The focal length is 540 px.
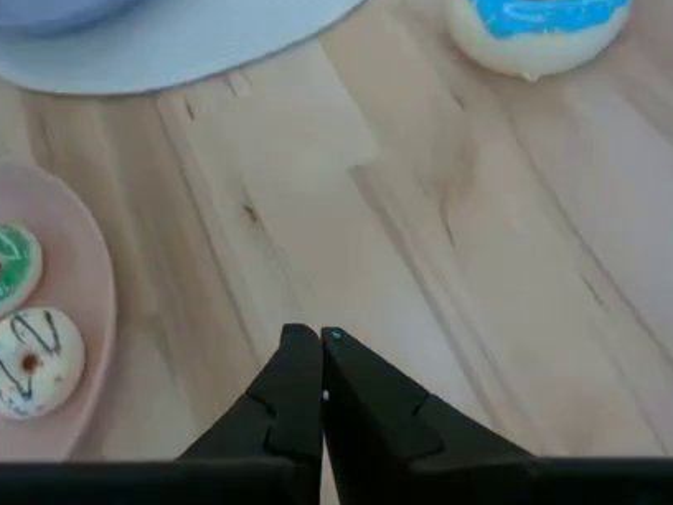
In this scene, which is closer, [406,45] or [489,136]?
[489,136]

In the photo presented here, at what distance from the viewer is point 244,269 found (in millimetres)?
250

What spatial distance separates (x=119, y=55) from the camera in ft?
1.017

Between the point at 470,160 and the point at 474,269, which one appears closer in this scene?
the point at 474,269

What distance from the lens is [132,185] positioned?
27.5 centimetres

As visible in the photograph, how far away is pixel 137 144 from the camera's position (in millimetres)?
286

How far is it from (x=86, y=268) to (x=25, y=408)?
68mm

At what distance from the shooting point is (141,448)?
0.221 meters

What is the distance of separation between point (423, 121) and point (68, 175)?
0.632ft

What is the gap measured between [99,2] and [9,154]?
0.106m

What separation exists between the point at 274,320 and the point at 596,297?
0.133 metres

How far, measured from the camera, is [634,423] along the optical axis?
0.213m

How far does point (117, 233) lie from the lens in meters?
0.264

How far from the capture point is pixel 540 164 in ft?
0.849

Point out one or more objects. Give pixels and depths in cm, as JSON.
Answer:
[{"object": "large blue donut", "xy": [543, 2], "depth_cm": 25.7}]

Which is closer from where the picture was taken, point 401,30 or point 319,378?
point 319,378

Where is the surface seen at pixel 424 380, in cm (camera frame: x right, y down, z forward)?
(3.5, 5.2, 22.4)

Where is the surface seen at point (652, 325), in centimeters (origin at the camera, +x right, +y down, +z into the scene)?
(12.3, 2.9, 22.6)
